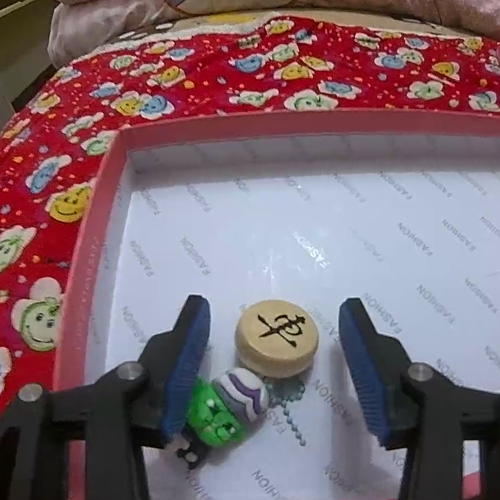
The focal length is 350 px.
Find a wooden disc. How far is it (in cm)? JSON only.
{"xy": [275, 334], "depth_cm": 12.0}
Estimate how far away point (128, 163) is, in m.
0.176
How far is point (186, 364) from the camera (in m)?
0.092
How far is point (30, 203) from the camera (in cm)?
18.8
